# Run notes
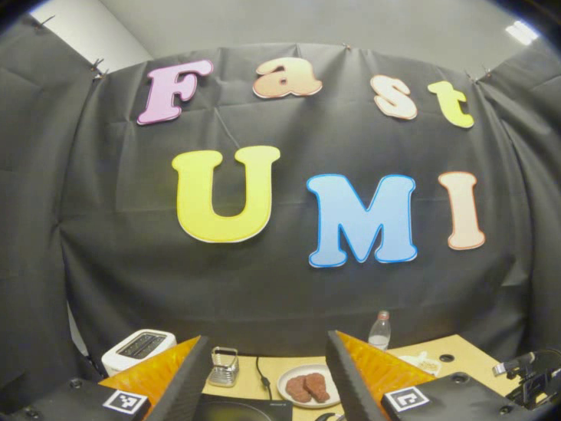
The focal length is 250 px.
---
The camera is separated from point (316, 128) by 77.6 centimetres.
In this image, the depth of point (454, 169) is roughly 74.7 centimetres.
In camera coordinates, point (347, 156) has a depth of 76.3 centimetres.
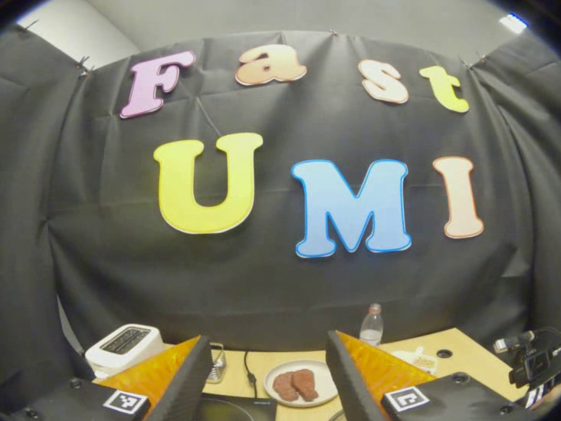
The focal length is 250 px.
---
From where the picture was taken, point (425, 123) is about 72.2 centimetres away.
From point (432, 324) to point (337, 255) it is 49.4 centimetres.
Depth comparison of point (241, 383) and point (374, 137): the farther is point (374, 137).
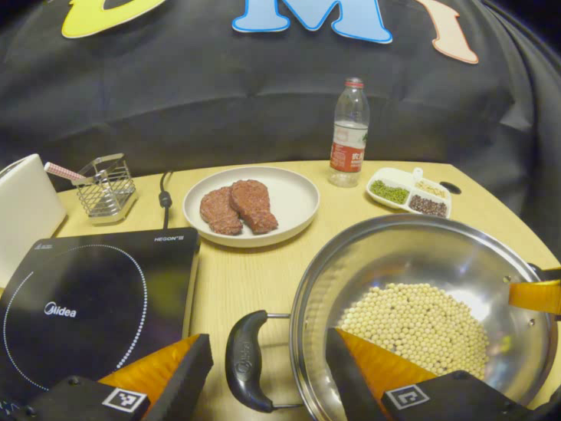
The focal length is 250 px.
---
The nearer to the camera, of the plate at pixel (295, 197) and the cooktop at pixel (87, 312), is the cooktop.
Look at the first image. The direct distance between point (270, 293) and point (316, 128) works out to 62.6 centimetres.
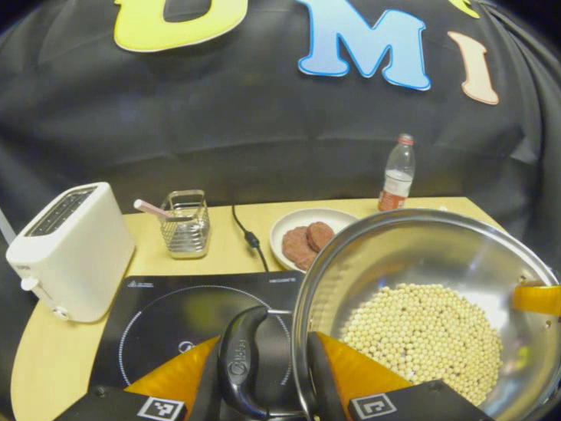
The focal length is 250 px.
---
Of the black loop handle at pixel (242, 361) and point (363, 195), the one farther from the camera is point (363, 195).
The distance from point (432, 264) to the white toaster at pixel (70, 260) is 47.1 centimetres.
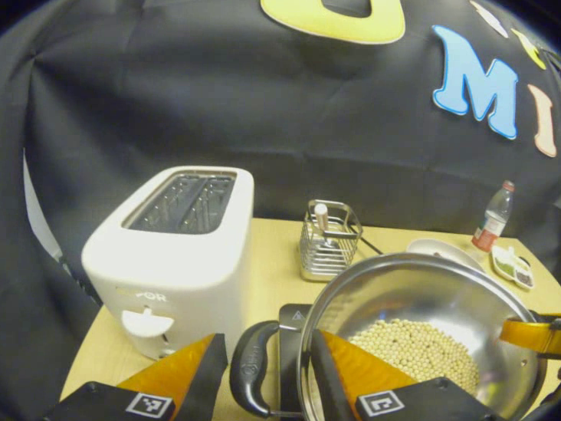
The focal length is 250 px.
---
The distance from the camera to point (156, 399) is 5.5 centimetres.
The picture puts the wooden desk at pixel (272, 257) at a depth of 43.0 centimetres.
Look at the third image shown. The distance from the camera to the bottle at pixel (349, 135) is 39.4 centimetres.
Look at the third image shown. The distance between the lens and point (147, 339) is 14.5 centimetres.
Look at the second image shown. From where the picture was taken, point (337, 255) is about 69.2 centimetres away.
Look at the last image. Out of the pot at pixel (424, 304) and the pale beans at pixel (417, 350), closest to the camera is the pale beans.
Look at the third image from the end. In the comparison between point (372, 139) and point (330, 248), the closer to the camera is point (330, 248).
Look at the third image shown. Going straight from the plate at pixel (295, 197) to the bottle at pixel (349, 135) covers 15.6 centimetres.
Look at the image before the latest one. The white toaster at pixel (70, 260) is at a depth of 24.6 centimetres.
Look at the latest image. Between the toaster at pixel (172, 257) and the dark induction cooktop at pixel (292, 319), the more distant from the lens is the dark induction cooktop.
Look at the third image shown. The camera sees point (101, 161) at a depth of 37.8 centimetres.
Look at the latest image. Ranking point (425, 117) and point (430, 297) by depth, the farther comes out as point (425, 117).
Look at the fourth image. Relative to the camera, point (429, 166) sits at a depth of 61.2 centimetres.
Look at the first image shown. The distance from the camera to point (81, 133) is 75.5 centimetres.
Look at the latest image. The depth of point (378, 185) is 52.3 centimetres.
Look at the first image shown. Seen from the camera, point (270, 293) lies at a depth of 72.1 centimetres.
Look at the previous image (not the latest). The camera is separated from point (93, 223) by 31.7 centimetres.
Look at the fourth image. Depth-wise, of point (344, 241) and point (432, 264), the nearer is point (344, 241).
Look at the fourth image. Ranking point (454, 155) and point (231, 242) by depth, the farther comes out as point (454, 155).
